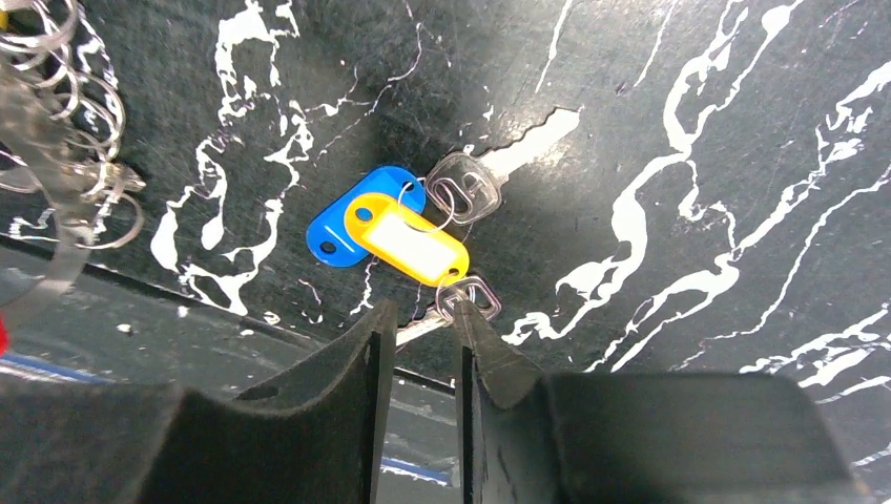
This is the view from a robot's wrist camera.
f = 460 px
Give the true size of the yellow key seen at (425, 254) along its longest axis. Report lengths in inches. 1.9 inches
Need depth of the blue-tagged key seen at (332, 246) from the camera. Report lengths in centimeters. 16.6 centimeters
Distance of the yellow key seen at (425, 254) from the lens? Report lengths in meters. 0.163 meters
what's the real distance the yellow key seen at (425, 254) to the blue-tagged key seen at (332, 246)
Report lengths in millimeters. 34 millimeters
